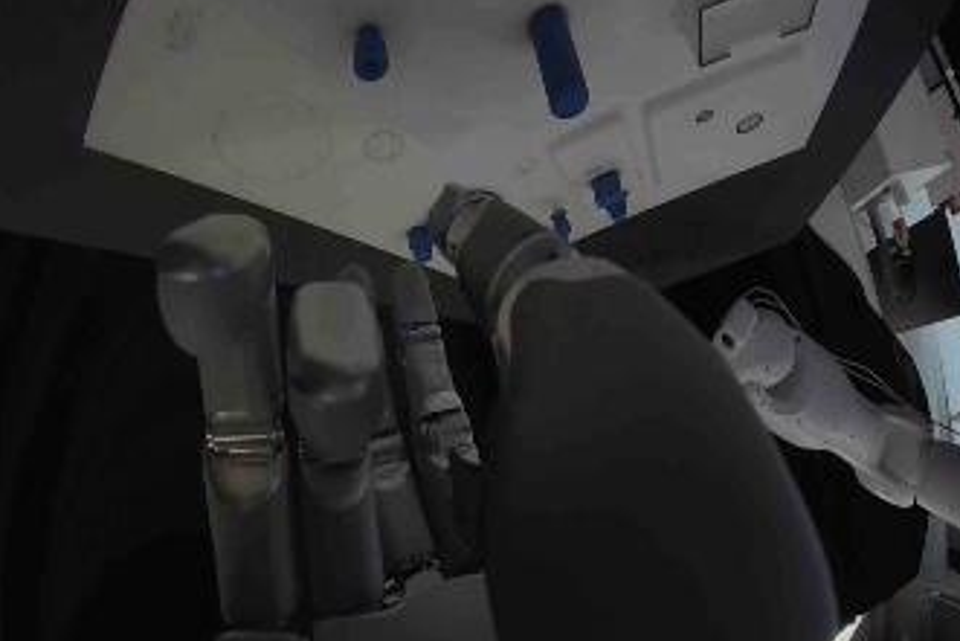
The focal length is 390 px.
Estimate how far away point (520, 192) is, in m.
0.291
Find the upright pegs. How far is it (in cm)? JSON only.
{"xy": [546, 62], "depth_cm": 13.8}
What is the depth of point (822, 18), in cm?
16.1
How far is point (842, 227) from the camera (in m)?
1.250
